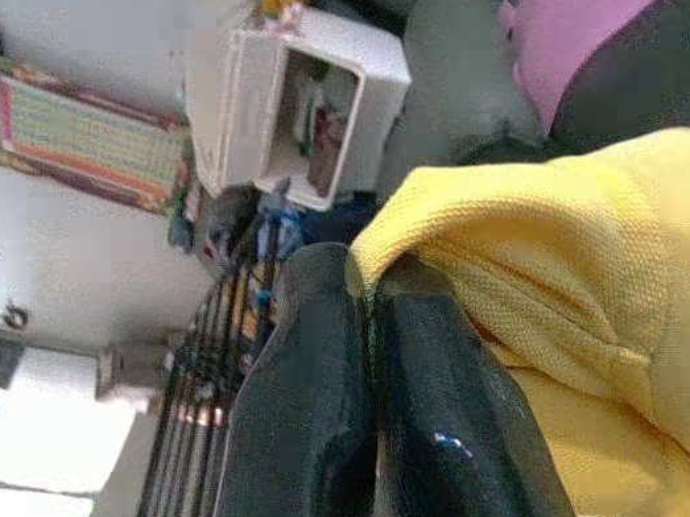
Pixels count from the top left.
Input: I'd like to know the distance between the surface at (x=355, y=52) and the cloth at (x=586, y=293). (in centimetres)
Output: I'd say 114.1cm.
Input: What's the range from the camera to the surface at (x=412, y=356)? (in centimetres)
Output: The depth is 6.6cm.
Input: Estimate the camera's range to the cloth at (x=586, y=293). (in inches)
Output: About 3.6in.
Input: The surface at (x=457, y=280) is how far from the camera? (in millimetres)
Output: Somewhere near 93mm.
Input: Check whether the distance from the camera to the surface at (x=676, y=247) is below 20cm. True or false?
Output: true
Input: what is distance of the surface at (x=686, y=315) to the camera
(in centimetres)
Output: Approximately 9.2cm.
